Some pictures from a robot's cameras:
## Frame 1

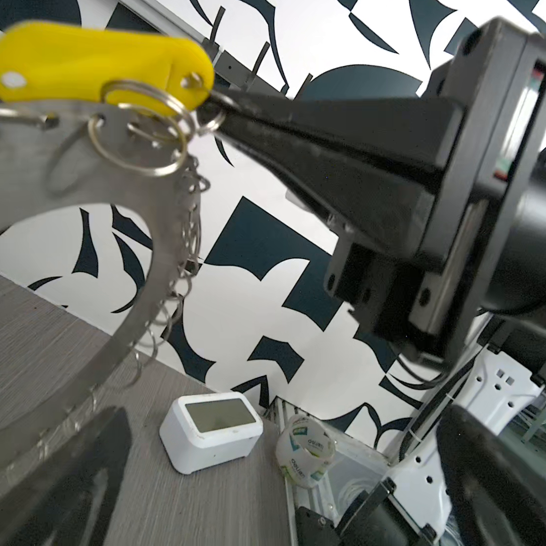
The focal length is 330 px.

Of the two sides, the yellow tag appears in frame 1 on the left.
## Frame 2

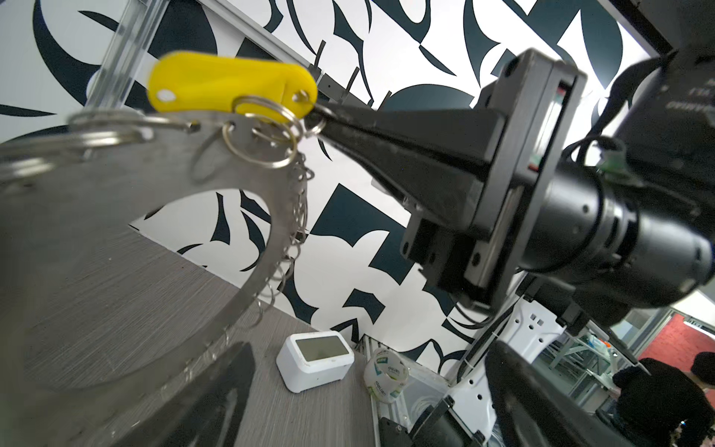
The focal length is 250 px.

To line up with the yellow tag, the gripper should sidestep left.
